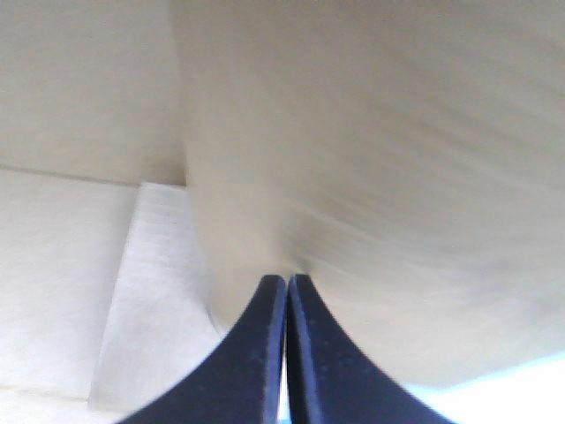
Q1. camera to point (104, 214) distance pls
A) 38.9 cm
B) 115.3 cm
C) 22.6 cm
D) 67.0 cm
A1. C

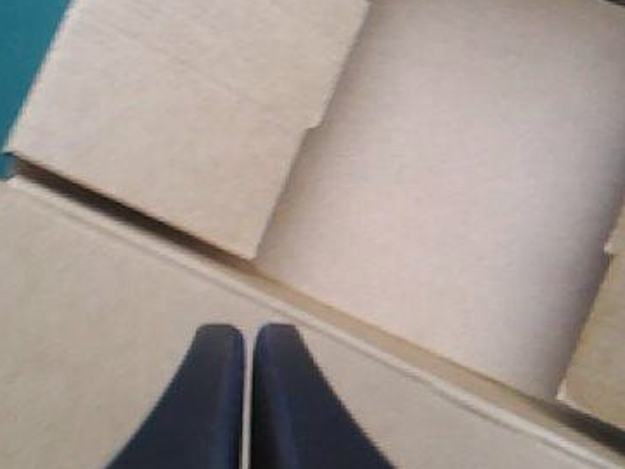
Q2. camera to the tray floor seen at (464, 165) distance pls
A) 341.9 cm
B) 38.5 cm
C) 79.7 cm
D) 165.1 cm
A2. B

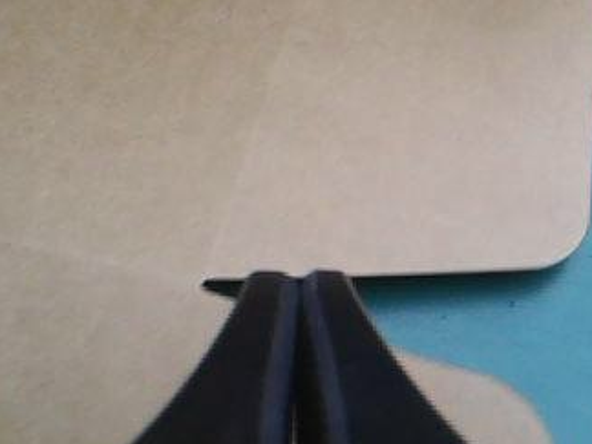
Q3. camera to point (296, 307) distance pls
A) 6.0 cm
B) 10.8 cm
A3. B

